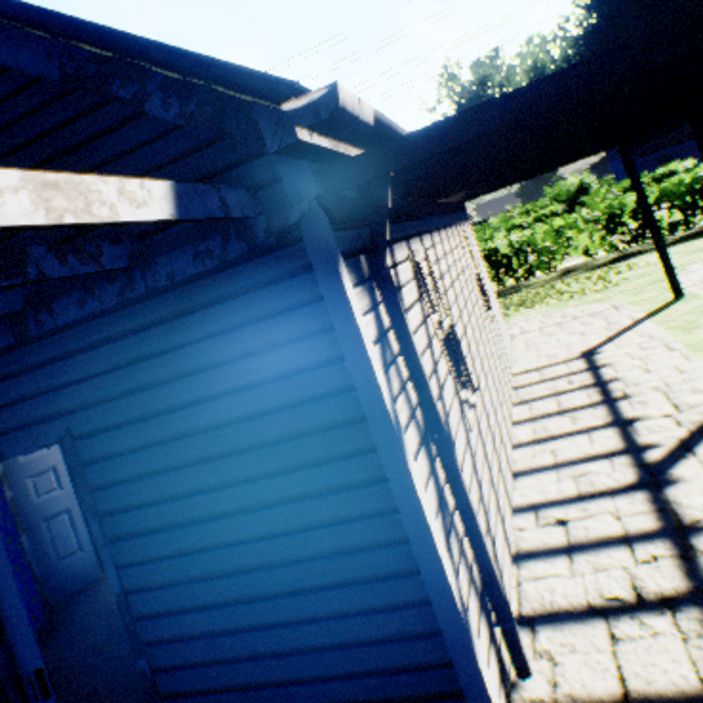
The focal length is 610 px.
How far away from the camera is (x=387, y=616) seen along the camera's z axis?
3522mm

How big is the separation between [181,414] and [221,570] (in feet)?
3.07

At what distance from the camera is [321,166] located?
3.45m

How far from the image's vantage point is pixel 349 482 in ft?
11.2

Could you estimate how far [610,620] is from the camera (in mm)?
4248

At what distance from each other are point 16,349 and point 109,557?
1.42 metres

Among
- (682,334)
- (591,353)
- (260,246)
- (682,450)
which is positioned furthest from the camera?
(591,353)

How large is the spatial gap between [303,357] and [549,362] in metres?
7.99

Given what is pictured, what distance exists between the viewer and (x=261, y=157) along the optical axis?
3111 millimetres

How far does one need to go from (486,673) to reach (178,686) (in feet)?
6.09

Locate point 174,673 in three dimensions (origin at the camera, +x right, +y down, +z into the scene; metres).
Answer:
(-1.10, 1.92, 3.99)

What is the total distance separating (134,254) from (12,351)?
118cm

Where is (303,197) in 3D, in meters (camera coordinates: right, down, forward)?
(-0.25, -0.81, 3.09)

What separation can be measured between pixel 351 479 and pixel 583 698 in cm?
175

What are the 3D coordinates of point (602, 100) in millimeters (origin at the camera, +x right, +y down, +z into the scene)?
(1516, -1532, 3617)

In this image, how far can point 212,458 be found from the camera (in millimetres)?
3592

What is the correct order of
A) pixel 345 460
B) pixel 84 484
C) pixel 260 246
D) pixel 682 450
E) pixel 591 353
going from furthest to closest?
1. pixel 591 353
2. pixel 682 450
3. pixel 84 484
4. pixel 345 460
5. pixel 260 246

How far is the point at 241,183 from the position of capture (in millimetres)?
3174

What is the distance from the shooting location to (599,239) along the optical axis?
20303 mm

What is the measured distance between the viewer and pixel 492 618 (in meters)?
4.06

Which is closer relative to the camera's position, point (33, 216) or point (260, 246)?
point (33, 216)

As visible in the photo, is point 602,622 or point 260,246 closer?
point 260,246

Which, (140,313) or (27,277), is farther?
(140,313)
